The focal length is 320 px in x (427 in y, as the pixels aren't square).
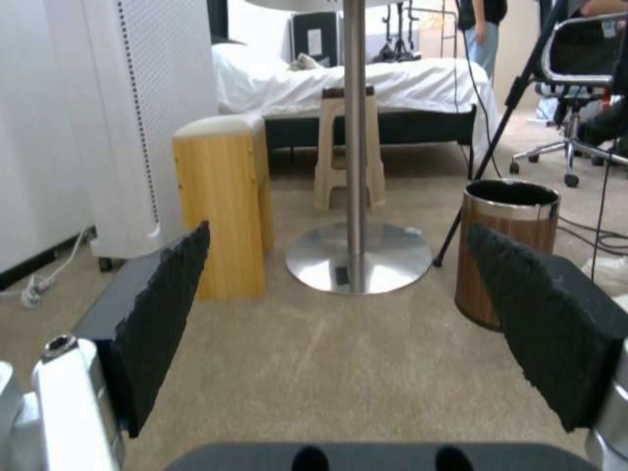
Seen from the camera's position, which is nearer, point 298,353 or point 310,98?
point 298,353

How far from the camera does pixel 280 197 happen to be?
1937 mm

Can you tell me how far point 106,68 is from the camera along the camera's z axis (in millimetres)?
1006

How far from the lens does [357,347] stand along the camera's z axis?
0.808m

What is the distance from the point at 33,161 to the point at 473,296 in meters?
1.654

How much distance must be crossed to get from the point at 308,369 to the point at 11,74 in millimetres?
1405

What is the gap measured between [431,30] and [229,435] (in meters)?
5.103

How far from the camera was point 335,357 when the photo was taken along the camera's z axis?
78.2 centimetres

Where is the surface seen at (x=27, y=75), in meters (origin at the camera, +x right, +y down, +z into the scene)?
(-1.146, -0.471, 1.247)

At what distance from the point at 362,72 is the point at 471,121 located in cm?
120.2

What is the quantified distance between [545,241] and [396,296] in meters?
0.398

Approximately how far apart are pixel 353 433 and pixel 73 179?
4.974ft

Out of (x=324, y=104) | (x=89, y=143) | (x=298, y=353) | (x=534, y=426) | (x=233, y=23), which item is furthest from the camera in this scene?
(x=233, y=23)

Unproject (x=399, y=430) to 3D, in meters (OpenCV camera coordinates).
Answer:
(0.159, 0.284, 0.609)

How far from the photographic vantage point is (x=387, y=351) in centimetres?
78.8

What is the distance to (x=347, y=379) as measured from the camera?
2.367 ft

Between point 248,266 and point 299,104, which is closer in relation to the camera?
point 248,266

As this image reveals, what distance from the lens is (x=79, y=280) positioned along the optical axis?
1.190 meters

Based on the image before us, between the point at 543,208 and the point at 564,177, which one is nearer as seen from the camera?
the point at 543,208

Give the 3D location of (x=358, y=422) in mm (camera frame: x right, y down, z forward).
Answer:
(83, 281, 628)

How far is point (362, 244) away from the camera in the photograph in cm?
119.5

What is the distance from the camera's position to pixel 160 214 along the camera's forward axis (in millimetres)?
1154

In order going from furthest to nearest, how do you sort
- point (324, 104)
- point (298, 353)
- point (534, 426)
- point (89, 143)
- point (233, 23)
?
point (233, 23) > point (324, 104) > point (89, 143) > point (298, 353) > point (534, 426)
